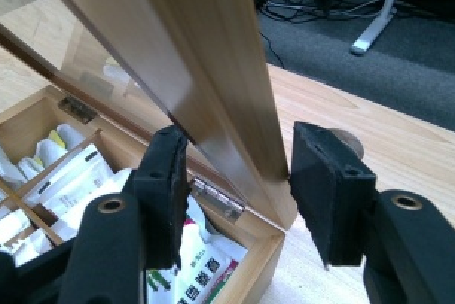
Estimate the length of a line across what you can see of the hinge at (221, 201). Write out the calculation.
Real span ≈ 3.6 cm
Endpoints: (193, 181), (240, 215)
Apparent span = √((240 - 193)² + (215 - 181)²) = 58 px
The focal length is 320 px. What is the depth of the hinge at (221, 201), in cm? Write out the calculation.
Distance from the camera = focal length × real span / apparent span = 320 × 3.6 / 58 = 19.9 cm
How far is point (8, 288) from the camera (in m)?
0.050
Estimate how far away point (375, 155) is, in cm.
31.0
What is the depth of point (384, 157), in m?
0.309
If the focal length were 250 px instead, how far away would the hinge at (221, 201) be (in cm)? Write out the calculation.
Distance from the camera = focal length × real span / apparent span = 250 × 3.6 / 58 = 15.5 cm
